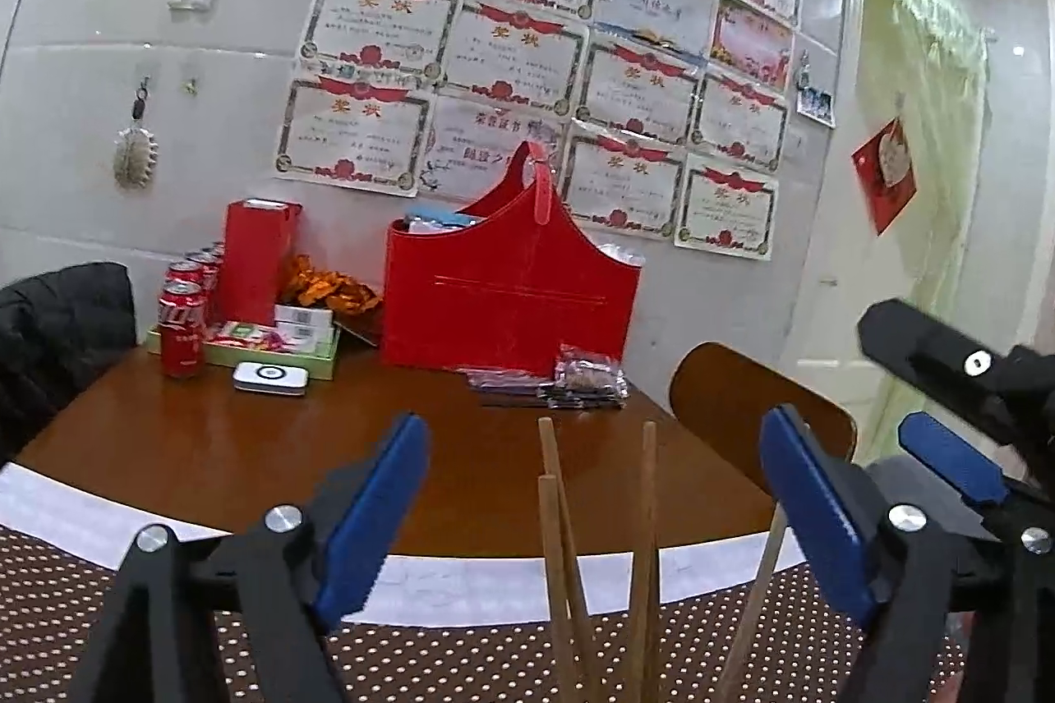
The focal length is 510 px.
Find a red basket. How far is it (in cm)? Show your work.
Pixel: (494, 293)
Edges: (386, 249), (626, 264)
Size in pixels = sqrt((626 - 386)^2 + (264 - 249)^2) = 240 px
Physical size ≈ 38.2 cm
Depth = focal length * physical size / size in pixels = 510 * 38.2 / 240 = 81.2 cm
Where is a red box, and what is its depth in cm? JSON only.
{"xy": [260, 227], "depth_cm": 65.4}
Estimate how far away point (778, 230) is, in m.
1.212
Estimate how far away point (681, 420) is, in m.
0.958
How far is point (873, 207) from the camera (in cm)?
149.4
